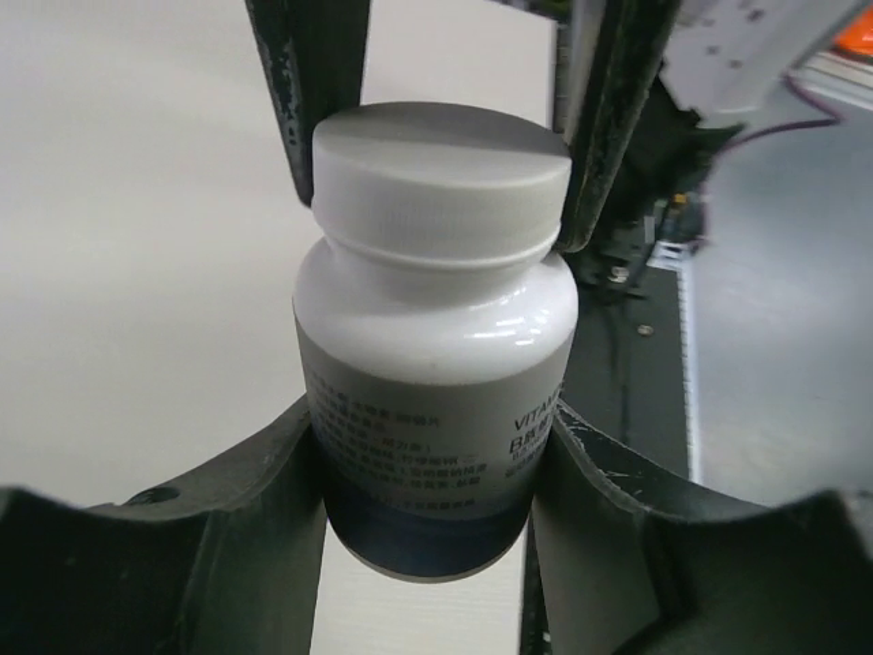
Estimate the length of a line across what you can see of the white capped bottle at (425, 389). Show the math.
True size: about 9.6 cm
Edges: (403, 577), (459, 106)
Size in the image = sqrt((459 - 403)^2 + (577 - 106)^2) = 474 px
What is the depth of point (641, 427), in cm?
43.7
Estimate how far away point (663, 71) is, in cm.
36.7
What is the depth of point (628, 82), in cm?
7.5
